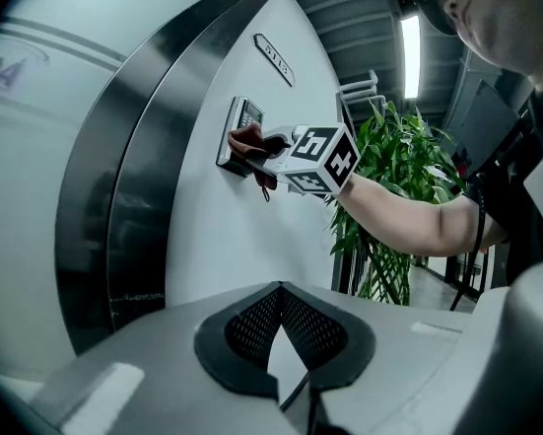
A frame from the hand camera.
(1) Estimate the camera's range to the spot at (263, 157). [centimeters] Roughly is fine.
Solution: ~26 centimeters.
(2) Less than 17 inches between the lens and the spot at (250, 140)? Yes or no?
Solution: Yes.
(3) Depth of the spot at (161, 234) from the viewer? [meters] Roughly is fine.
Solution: ~0.19 meters.
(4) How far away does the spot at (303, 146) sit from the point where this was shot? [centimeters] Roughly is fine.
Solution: ~18 centimeters.
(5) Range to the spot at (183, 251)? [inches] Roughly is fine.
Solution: ~10 inches.
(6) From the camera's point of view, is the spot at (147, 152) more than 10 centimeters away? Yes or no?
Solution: Yes.
